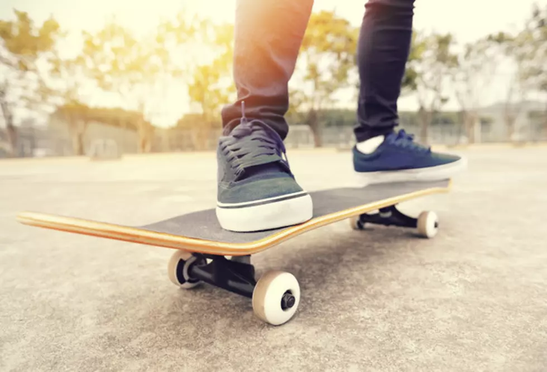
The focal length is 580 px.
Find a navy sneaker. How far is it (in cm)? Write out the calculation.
Position in the image: (258, 181)
Edge pixels: (238, 125), (273, 228)
Apparent size = sqrt((273 - 238)^2 + (228 - 125)^2) = 109 px
Real size ≈ 14.7 cm
Distance = focal length * real size / apparent size = 580 * 14.7 / 109 = 78.2 cm
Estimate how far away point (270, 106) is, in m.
0.888
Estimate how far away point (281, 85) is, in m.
0.893
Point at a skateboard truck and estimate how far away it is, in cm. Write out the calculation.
Position in the image: (239, 281)
Edge pixels: (171, 258), (298, 303)
Apparent size = sqrt((298 - 171)^2 + (303 - 258)^2) = 135 px
Real size ≈ 18.0 cm
Distance = focal length * real size / apparent size = 580 * 18.0 / 135 = 77.3 cm
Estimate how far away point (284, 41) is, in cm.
87.5
